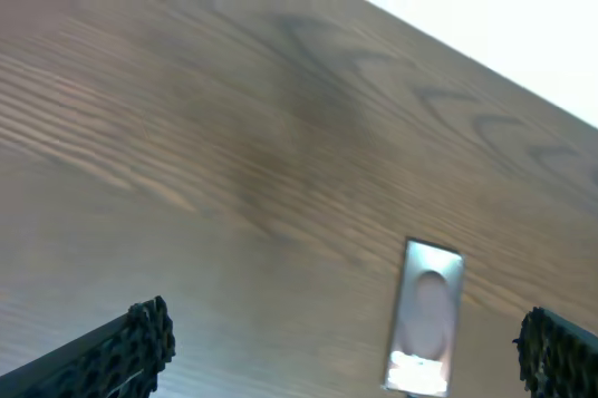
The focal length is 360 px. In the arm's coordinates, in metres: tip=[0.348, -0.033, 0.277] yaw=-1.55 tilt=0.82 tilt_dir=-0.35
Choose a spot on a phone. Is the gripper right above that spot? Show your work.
Phone: pixel (425, 318)
Spot straight below the gripper: (239, 313)
Offset right in the picture ≈ 0.202 m
Offset up in the picture ≈ -0.003 m
Picture right, in the arm's axes = (cos(yaw), sin(yaw)) = (cos(-1.55), sin(-1.55)) = (0.021, -1.000)
Picture up, in the arm's axes = (-sin(yaw), cos(yaw)) = (1.000, 0.021)
Move = offset right * picture right + offset up * picture up = 0.202 * (0.021, -1.000) + (-0.003) * (1.000, 0.021) = (0.001, -0.202) m
New position = tip + move = (0.348, -0.033) + (0.001, -0.202) = (0.349, -0.235) m
Distance to move = sqrt(0.001^2 + (-0.202)^2) = 0.202 m
Lined up (within 0.02 m)? 0.202 >= 0.02, so no
